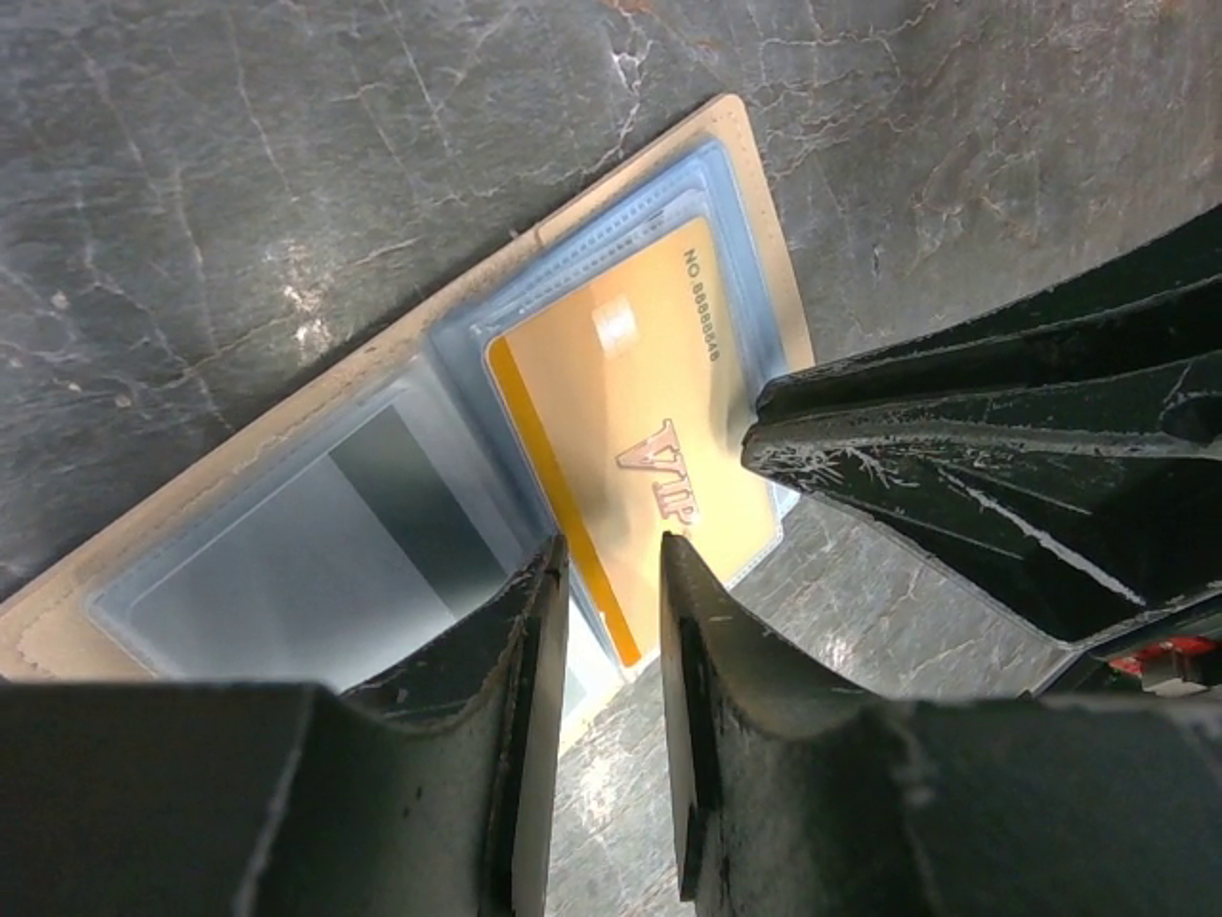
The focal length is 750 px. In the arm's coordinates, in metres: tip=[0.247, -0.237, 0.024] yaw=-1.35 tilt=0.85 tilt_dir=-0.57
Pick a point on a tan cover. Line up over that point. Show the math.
Tan cover: pixel (48, 635)
Going straight down, the gripper lands at: (566, 535)
Error right in the picture ≈ -0.089 m
Error up in the picture ≈ 0.009 m (measured in the arm's xy plane; from this camera angle, the point appears below the landing spot)
Picture right, in the arm's axes = (cos(yaw), sin(yaw)) = (cos(-1.35), sin(-1.35)) = (0.219, -0.976)
Picture up, in the arm's axes = (-sin(yaw), cos(yaw)) = (0.976, 0.219)
Move = error right × picture right + error up × picture up = -0.089 × (0.219, -0.976) + 0.009 × (0.976, 0.219) = (-0.011, 0.089) m
Goal = tip + move = (0.247, -0.237) + (-0.011, 0.089) = (0.236, -0.148) m
Length of the move = √((-0.011)² + 0.089²) = 0.090 m
Lined up before the move (within 0.02 m)? 0.090 ≥ 0.02, so no
